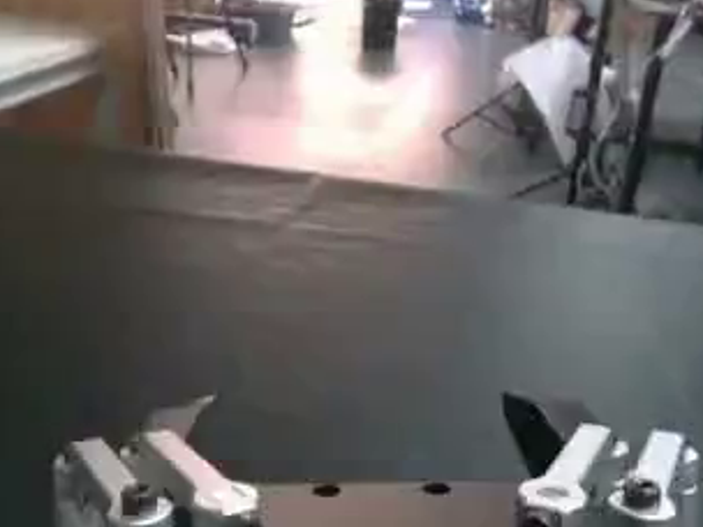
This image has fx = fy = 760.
Which object, the point at <667, 313> or the point at <465, 114>, has more distance to the camera?
[1] the point at <667, 313> [2] the point at <465, 114>

[2]

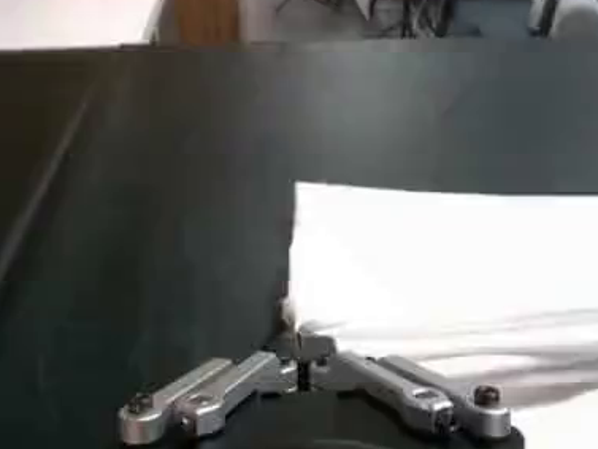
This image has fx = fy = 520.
Which object, the point at <549, 2> or the point at <110, 56>, has more distance to the camera?
[1] the point at <110, 56> [2] the point at <549, 2>

[2]

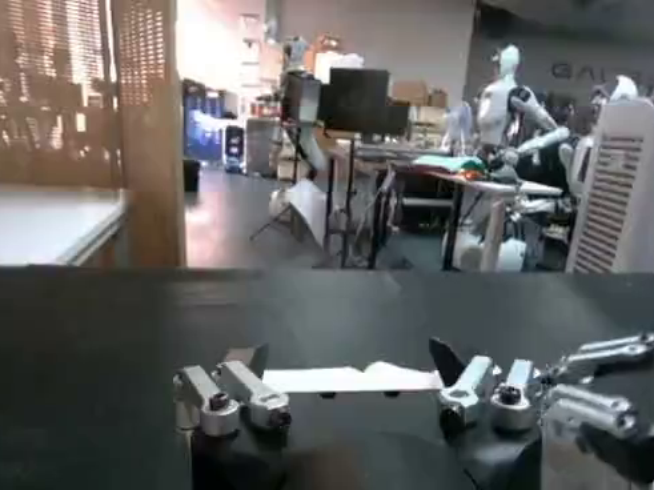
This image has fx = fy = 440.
Which object, the point at <112, 322> or the point at <488, 48>, has more distance to the camera?
[1] the point at <112, 322> [2] the point at <488, 48>

[2]

